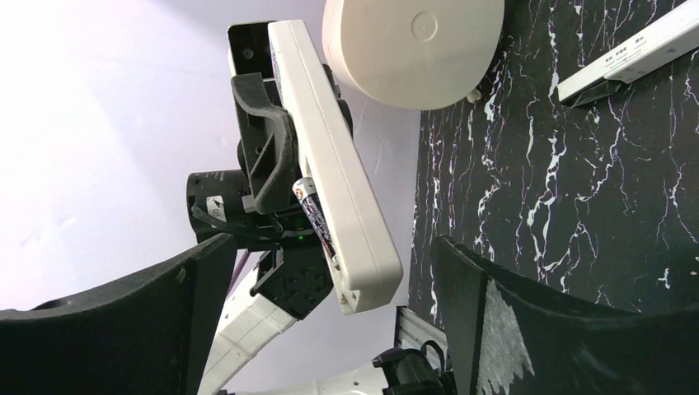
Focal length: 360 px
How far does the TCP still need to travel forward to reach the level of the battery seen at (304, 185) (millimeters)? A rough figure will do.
17 mm
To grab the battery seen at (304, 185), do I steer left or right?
left
